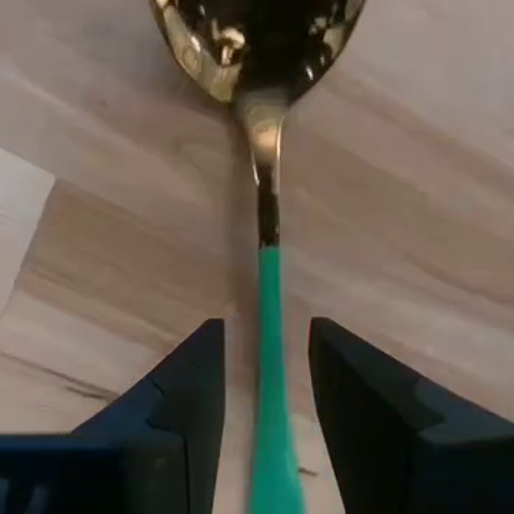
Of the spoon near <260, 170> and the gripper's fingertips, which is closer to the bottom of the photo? The gripper's fingertips
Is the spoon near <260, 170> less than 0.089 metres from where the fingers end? Yep
